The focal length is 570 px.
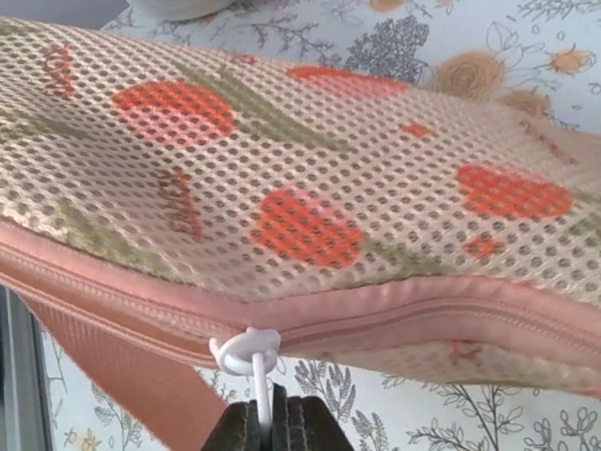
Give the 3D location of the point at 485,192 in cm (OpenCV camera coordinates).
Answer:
(5.0, -0.9, 15.8)

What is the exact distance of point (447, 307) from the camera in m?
0.130

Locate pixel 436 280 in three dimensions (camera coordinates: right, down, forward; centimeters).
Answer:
(3.0, 1.2, 13.0)

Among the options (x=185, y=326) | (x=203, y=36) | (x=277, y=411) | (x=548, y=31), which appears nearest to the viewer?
(x=277, y=411)

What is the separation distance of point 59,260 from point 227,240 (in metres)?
0.034

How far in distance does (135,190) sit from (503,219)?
92 millimetres

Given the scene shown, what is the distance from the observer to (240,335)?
10.1 centimetres

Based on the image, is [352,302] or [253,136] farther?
[253,136]

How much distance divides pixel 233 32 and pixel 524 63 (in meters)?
0.238

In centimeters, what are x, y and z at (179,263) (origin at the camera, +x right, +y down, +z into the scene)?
(-2.4, 0.7, 11.0)

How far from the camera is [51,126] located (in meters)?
0.132

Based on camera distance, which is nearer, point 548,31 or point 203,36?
point 548,31

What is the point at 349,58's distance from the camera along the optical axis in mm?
389

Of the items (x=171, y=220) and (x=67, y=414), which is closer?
(x=171, y=220)

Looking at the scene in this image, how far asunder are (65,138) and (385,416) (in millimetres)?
188

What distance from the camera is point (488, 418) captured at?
0.239 meters

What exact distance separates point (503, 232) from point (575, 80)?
199mm

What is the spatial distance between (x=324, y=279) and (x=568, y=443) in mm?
159

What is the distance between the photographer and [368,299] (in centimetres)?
12.0

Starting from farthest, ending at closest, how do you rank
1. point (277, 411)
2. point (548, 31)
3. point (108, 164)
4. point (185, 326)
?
point (548, 31)
point (108, 164)
point (185, 326)
point (277, 411)

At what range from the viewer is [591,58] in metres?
0.308

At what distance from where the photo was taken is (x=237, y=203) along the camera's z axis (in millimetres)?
131

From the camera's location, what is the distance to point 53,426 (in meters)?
0.334
